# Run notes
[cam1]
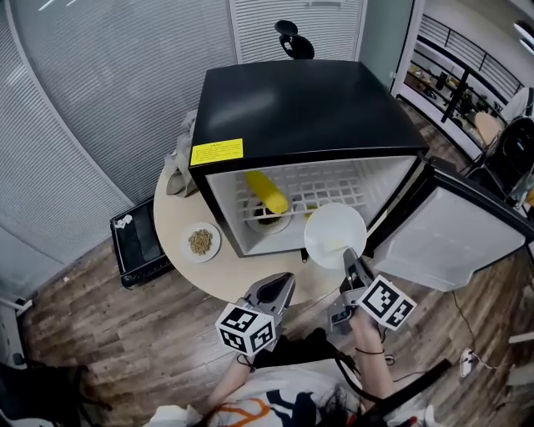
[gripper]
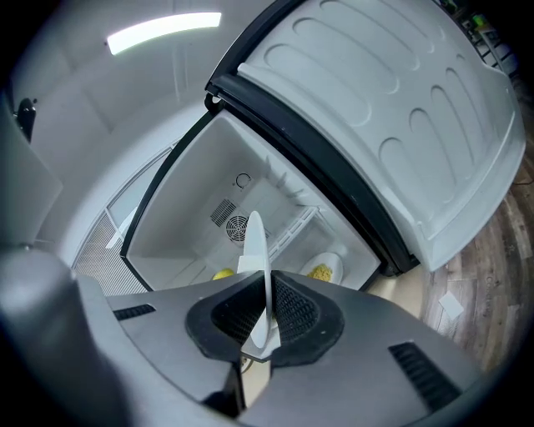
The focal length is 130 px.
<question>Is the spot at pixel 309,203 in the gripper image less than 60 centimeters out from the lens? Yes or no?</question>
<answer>yes</answer>
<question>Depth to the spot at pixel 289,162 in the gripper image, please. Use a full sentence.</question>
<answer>The depth at the spot at pixel 289,162 in the gripper image is 17.9 centimeters.</answer>
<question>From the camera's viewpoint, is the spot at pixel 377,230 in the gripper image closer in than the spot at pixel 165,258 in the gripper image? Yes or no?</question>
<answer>yes</answer>
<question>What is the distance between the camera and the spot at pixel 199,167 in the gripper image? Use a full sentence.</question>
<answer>The photo places the spot at pixel 199,167 in the gripper image at a depth of 23.2 centimeters.</answer>
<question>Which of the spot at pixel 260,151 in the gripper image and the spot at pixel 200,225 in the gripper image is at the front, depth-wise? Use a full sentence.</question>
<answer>Between the spot at pixel 260,151 in the gripper image and the spot at pixel 200,225 in the gripper image, the one more in the foreground is the spot at pixel 260,151 in the gripper image.</answer>
